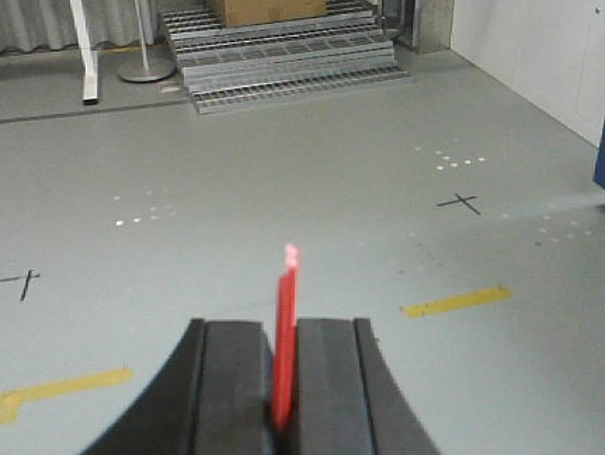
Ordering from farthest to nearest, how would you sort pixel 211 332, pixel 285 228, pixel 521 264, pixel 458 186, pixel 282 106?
pixel 282 106
pixel 458 186
pixel 285 228
pixel 521 264
pixel 211 332

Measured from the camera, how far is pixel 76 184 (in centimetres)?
226.8

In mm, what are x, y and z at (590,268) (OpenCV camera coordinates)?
(739, 105, 1824)

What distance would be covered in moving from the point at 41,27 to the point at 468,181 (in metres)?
2.248

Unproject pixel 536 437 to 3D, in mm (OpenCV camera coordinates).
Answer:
(449, 402, 1378)

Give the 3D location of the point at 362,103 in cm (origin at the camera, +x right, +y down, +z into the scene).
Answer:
(24.5, -50.6, 279.7)

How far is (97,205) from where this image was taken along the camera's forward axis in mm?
2157

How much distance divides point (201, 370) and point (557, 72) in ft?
8.879

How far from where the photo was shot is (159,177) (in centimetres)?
230.4

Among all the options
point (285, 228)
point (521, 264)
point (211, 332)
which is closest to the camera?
point (211, 332)

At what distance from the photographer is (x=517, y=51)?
2.792 m

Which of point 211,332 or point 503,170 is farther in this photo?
point 503,170

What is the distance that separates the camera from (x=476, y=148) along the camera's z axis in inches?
95.83

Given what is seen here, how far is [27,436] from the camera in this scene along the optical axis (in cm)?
140.1

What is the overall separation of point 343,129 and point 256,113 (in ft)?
1.249

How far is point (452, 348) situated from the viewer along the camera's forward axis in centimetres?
158.7

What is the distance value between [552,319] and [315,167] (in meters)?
0.959

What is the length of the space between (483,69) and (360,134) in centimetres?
87.2

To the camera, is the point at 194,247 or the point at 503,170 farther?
the point at 503,170

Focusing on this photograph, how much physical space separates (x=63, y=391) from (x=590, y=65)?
6.416 feet

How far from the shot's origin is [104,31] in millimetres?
3411

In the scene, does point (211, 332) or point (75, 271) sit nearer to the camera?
point (211, 332)

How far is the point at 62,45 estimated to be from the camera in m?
3.372
